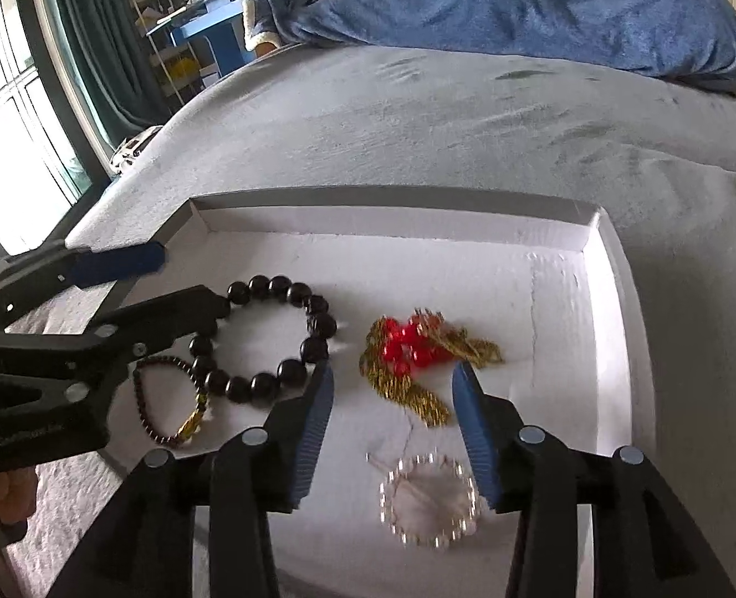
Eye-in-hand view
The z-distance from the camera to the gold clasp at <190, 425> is 14.9 centimetres.
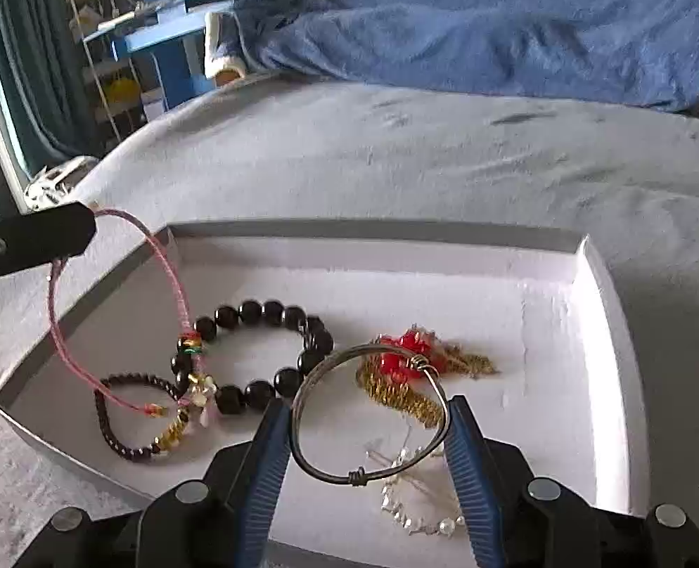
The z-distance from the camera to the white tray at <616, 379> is 14.7 centimetres.
